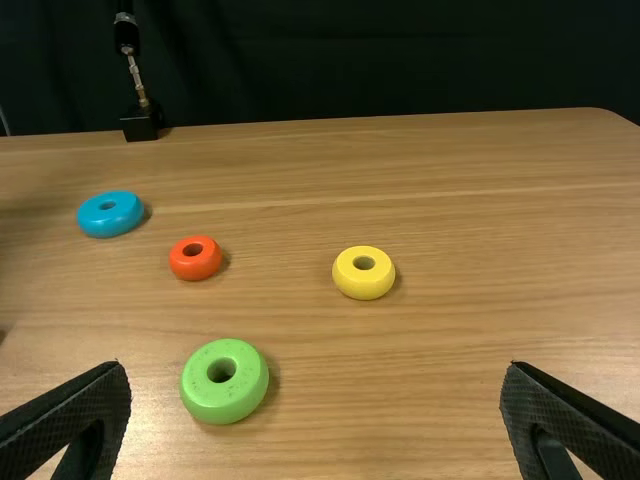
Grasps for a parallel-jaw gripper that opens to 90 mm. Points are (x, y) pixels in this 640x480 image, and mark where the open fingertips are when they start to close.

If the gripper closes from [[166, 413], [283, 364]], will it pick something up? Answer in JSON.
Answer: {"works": true}

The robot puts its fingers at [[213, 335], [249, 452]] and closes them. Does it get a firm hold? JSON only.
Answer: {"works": true}

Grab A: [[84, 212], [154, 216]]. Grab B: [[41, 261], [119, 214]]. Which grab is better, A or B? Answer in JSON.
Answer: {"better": "A", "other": "finger_hits_object"}

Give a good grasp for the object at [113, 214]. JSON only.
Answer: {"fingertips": [[70, 234], [154, 205]]}

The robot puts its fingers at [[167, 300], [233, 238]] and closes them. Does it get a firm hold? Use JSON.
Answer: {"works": true}

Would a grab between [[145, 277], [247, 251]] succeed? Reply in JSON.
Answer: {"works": true}

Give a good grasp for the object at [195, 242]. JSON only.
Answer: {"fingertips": [[159, 275], [234, 253]]}

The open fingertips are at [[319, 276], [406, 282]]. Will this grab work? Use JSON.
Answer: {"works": true}

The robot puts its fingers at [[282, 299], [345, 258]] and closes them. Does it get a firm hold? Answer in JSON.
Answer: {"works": false, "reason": "finger_hits_object"}

